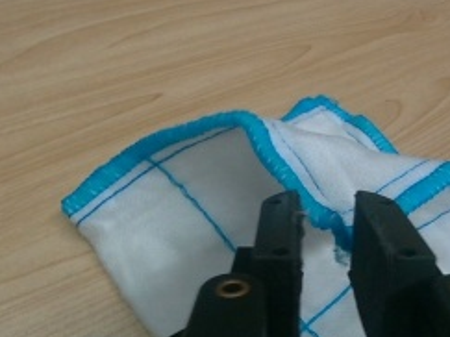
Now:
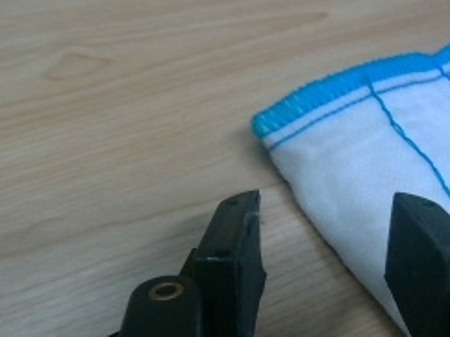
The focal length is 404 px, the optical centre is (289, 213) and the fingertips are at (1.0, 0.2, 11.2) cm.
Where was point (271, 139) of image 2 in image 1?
[74, 219]
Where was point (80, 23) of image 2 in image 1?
out of view
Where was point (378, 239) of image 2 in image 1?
[162, 292]
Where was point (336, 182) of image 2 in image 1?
[129, 247]
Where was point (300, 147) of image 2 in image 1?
[96, 222]
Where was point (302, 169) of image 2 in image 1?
[101, 240]
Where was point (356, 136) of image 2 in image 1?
[144, 205]
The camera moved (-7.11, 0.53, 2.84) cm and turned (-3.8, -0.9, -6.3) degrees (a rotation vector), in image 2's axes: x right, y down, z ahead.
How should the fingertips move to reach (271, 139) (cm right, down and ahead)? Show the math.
In image 1: (74, 219)
Lens distortion: small
Without the rotation = (74, 219) rotated by (3.8, 0.9, 6.3) degrees = (84, 169)
Shift in x = 84 − 271 = -187 px
Pixels from centre = 84 − 289 = -205 px
Depth = (focal length × move right − pixels from centre × move ahead) / shift = (404 × (-7.11) − (-205) × 2.84) / (-187) = (-2872.44 − (-582.2)) / (-187) = -2290.24 / (-187) = 12.2 cm
Right of the camera = (x − centre x) × depth / focal length = (271 − 289) × 12.2 / 404 = -0.5 cm
Down from the camera = (y − centre y) × depth / focal length = (139 − 213) × 12.2 / 404 = -2.2 cm
Offset = (right, down, depth) − fingertips = (-0.5, -2.2, 12.2) − (1.0, 0.2, 11.2) = (-1.5, -2.4, 1.0) cm
Would closing now pinch that exact spot? no
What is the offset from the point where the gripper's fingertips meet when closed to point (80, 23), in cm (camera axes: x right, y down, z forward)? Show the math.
In image 1: out of view, so can't triangulate
Depth by eye ≈ 14.6 cm
Right of the camera = (x − centre x) × depth / focal length = (80 − 289) × 14.6 / 404 = -7.6 cm
Down from the camera = (y − centre y) × depth / focal length = (23 − 213) × 14.6 / 404 = -6.9 cm
Offset = (right, down, depth) − fingertips = (-7.6, -6.9, 14.6) − (1.0, 0.2, 11.2) = (-8.6, -7.1, 3.4) cm
Would closing now pinch that exact spot? no
